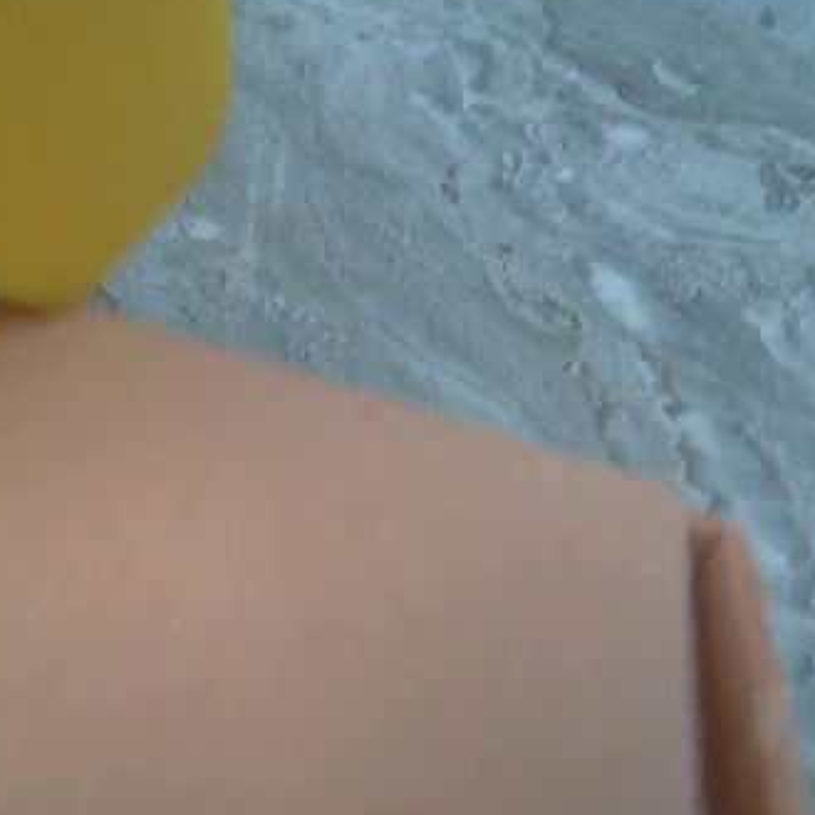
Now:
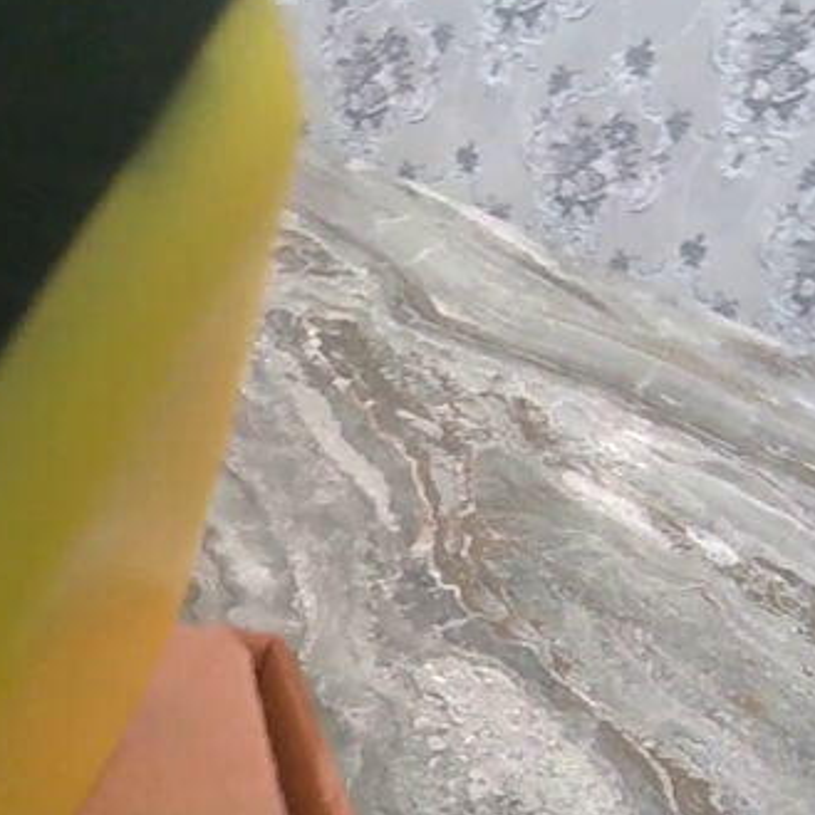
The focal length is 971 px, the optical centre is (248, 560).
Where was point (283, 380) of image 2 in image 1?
out of view
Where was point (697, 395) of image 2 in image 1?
out of view
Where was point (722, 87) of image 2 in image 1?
out of view
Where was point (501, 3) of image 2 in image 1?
out of view
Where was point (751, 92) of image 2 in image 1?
out of view
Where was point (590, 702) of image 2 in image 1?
out of view
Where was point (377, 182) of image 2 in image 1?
out of view
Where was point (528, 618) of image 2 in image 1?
out of view
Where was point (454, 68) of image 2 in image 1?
out of view
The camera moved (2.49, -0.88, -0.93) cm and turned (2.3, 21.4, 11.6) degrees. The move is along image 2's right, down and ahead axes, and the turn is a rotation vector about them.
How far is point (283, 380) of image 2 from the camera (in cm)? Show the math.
In image 1: out of view, so can't triangulate
Depth by eye ~ 30.2 cm
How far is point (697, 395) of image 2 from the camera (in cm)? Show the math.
In image 1: out of view, so can't triangulate
Depth by eye ~ 36.1 cm
